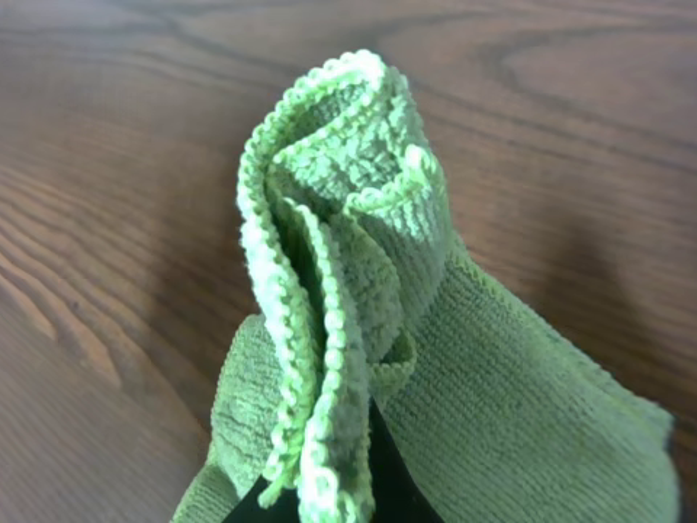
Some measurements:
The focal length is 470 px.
Could you figure out which of pixel (568, 61) and pixel (442, 302) is farther away? Answer: pixel (568, 61)
I'd like the distance from the camera to pixel (18, 237). Answer: about 307 mm
What's the z-distance of pixel (13, 170) from the camera? Answer: about 346 mm
ok so pixel (170, 252) and pixel (580, 366), which one is further away from the camera in this shot Answer: pixel (170, 252)
What's the straight distance from pixel (442, 302) over to pixel (13, 170)? Answer: about 364 mm
From where this photo was taken, how far away is pixel (478, 314)? Answer: about 130 mm
